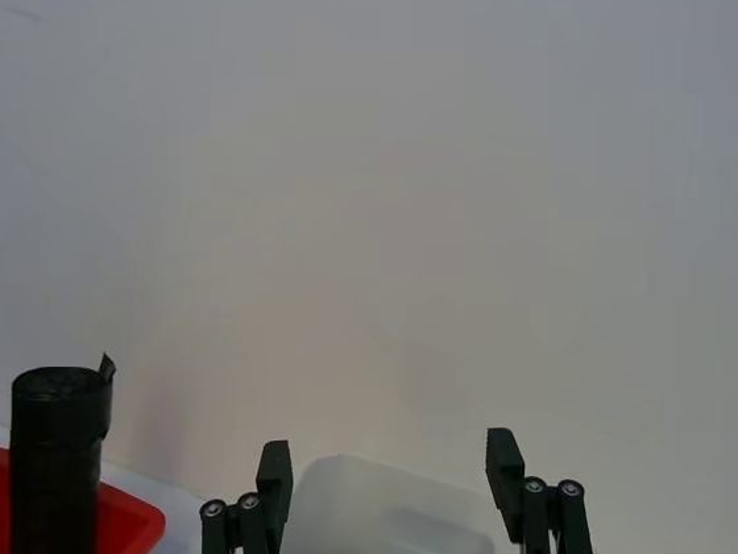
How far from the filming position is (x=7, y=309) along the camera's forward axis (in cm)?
44.3

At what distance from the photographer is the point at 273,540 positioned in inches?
5.24

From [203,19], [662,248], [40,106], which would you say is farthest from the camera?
[40,106]

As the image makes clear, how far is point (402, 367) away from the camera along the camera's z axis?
1.219 ft

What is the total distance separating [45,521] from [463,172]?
1.059ft

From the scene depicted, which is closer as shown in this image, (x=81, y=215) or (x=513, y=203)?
(x=513, y=203)

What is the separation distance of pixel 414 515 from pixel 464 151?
247 millimetres

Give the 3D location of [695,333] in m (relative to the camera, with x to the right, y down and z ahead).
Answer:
(0.203, 0.035, 0.316)

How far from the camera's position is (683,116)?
0.288 metres

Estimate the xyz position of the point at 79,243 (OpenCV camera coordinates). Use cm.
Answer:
(-22.7, -2.6, 40.9)

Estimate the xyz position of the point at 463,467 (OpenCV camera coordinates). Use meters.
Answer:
(0.070, 0.141, 0.381)

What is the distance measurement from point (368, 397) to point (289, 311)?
0.086 m

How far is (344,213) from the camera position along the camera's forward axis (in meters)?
0.352

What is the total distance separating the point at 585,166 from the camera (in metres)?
0.307

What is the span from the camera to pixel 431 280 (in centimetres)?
34.9

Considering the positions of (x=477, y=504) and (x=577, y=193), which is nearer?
(x=577, y=193)

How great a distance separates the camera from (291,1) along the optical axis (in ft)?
1.064

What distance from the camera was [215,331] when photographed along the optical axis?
1.315 ft

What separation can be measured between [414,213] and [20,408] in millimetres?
253

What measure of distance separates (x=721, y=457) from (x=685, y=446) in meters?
0.023

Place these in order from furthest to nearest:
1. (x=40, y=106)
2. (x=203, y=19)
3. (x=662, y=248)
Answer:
(x=40, y=106) → (x=203, y=19) → (x=662, y=248)

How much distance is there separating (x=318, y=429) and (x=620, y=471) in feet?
0.720

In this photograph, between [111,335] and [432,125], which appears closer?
[432,125]
